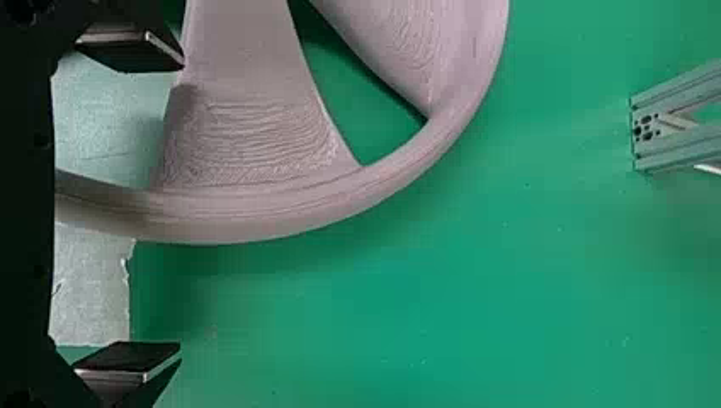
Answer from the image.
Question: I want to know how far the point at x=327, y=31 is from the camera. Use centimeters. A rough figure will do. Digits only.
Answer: 20

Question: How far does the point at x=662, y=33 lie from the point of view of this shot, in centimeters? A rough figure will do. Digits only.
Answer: 32

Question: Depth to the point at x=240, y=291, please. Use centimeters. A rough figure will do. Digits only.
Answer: 17

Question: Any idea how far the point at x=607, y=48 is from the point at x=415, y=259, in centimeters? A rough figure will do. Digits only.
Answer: 25

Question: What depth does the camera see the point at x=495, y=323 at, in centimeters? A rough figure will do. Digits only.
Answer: 21

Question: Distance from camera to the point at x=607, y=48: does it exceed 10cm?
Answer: Yes.

